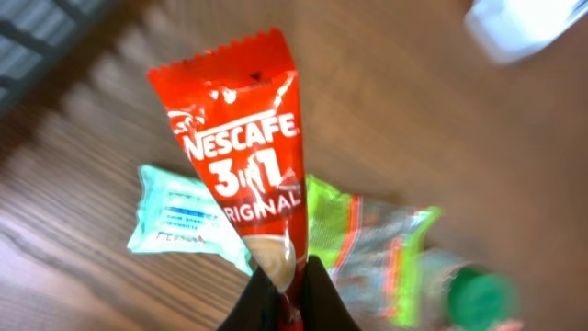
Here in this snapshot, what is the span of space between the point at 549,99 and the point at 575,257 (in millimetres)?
238

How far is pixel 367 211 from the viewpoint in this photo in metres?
0.325

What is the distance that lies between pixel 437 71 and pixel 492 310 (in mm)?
276

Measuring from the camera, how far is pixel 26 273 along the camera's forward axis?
0.274 meters

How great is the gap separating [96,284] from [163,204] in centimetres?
11.0

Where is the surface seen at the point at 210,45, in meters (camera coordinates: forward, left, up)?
(0.305, 0.086, 0.124)

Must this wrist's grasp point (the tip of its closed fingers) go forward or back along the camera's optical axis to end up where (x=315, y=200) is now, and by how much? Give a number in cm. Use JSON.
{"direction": "forward", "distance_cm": 21.7}

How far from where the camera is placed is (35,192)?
0.272m

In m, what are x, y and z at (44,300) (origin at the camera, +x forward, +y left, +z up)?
(0.278, 0.236, -0.126)

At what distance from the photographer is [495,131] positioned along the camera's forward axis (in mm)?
396

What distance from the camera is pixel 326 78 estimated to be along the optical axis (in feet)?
1.106

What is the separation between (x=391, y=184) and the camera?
36.1cm

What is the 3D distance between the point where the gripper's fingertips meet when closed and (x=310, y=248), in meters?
0.217

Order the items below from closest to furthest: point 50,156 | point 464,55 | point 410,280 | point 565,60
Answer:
point 50,156, point 410,280, point 464,55, point 565,60

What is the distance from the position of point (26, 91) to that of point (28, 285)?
178 millimetres

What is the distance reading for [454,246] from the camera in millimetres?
387

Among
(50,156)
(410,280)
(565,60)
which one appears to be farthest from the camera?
(565,60)

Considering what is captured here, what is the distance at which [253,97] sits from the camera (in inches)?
2.69

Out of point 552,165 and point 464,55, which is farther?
point 552,165

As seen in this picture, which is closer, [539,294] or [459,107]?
[459,107]

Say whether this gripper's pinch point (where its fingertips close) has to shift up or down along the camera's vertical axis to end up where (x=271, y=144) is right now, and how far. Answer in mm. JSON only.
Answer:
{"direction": "up", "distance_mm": 39}

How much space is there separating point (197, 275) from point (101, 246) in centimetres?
9.6

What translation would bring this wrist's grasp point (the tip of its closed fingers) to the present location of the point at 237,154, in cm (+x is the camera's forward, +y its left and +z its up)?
(-2.5, 1.2, 3.6)

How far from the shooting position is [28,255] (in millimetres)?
273

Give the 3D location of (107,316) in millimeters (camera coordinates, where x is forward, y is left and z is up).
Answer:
(292, 185, -149)

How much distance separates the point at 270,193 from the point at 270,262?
1.7 cm

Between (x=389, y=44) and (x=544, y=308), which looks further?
(x=544, y=308)
